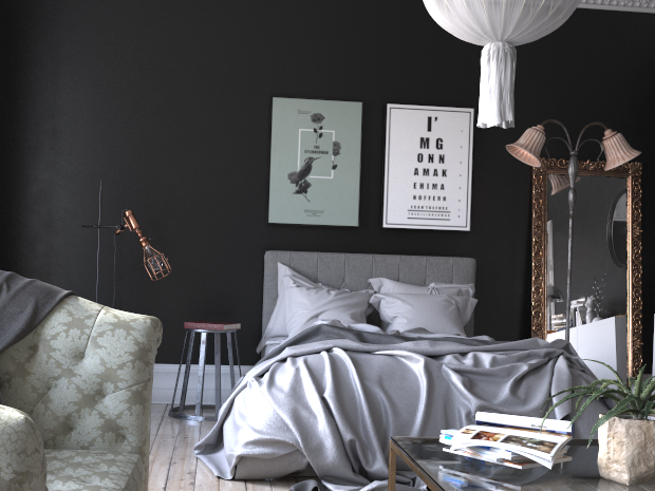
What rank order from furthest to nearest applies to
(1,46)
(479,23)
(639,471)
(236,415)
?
(1,46) > (236,415) > (479,23) > (639,471)

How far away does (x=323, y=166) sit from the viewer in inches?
311

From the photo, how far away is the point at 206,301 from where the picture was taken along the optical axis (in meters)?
7.81

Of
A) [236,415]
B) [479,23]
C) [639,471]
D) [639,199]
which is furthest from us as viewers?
[639,199]

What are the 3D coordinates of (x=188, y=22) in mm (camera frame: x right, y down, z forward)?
(-1154, -1851, 7843)

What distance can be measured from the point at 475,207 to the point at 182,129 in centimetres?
258

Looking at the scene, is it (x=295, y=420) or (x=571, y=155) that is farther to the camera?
(x=571, y=155)

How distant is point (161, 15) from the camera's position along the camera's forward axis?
7818 mm

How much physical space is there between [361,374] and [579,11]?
179 inches

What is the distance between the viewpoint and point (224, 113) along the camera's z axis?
7861 millimetres

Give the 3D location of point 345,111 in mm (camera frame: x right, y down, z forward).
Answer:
(156, -1131, 7934)

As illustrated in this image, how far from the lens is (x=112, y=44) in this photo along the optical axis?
7.76m

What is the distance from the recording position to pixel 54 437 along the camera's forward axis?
3636mm

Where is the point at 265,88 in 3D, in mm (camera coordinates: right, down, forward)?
(-518, -1320, 7905)

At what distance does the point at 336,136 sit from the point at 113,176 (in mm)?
1880

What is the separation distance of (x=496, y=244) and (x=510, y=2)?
13.8 feet

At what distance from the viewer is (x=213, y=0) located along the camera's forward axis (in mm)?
7872

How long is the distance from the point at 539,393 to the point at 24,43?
16.5ft

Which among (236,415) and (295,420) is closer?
(295,420)

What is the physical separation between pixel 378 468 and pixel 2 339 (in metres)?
2.13

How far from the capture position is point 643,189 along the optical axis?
27.2 feet

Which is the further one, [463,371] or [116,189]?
[116,189]

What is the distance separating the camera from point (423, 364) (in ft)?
17.4
